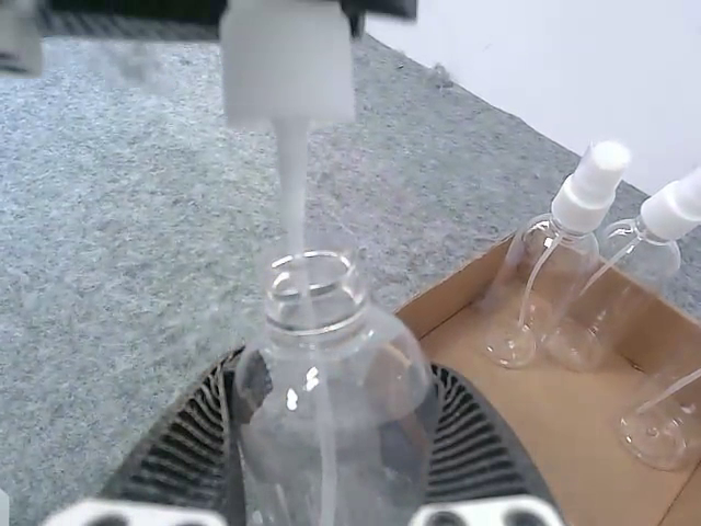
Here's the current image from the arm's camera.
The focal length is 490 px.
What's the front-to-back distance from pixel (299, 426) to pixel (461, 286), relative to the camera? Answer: 20.6 centimetres
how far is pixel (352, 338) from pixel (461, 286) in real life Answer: 21.5 centimetres
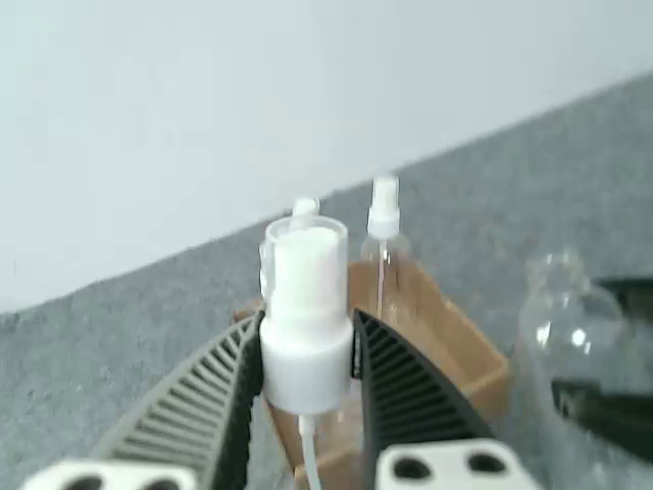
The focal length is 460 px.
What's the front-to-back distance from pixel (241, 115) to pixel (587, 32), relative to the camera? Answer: 9.5 centimetres
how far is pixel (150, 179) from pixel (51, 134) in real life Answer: 10.1 centimetres
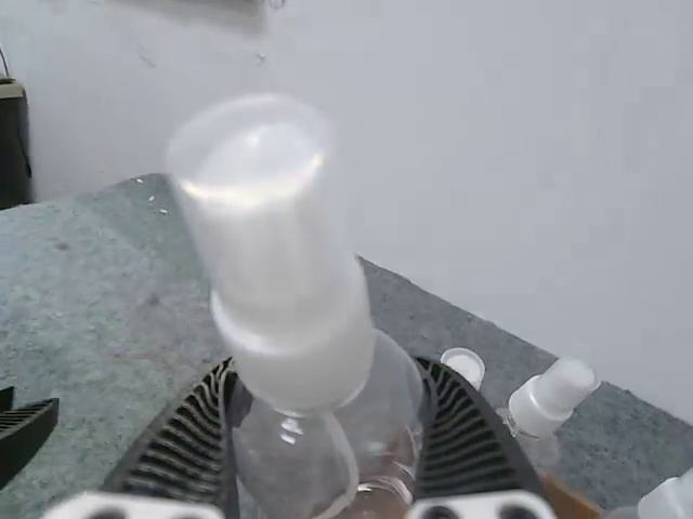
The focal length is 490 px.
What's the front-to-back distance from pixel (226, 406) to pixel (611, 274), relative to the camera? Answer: 29.7 centimetres
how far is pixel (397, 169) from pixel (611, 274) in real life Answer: 22.2 centimetres
